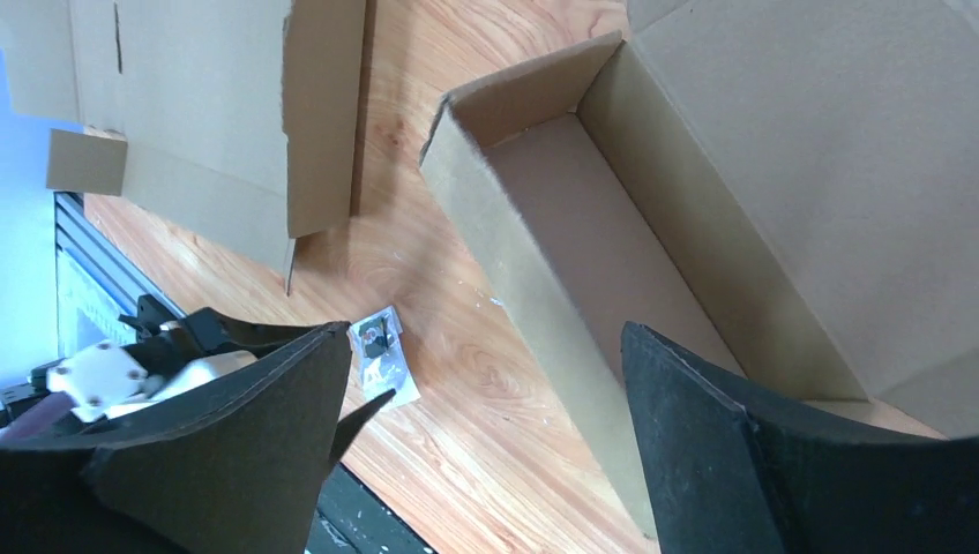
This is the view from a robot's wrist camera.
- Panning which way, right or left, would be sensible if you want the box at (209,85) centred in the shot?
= left
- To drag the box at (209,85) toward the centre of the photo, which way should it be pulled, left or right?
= right
